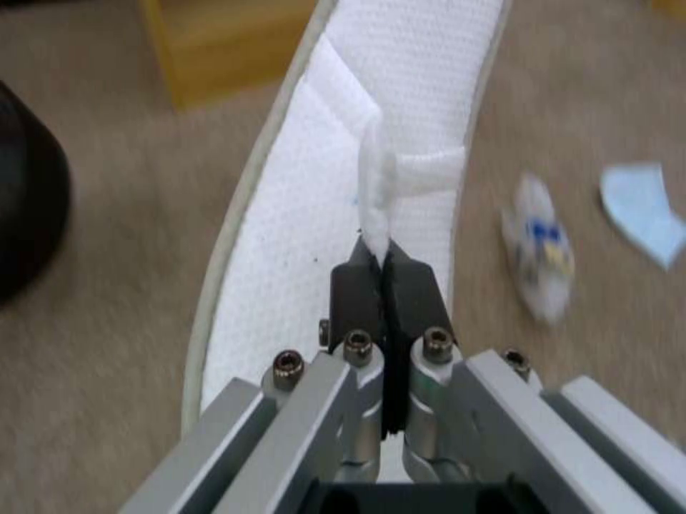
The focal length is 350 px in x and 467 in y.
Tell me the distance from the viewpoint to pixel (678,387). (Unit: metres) 0.361m.
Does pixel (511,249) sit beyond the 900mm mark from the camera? No.
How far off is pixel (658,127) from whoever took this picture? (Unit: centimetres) 64.1cm.
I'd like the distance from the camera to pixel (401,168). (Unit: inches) 6.3in.
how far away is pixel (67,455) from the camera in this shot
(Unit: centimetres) 31.9cm.
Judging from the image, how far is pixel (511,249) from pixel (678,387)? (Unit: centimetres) 19.5cm.
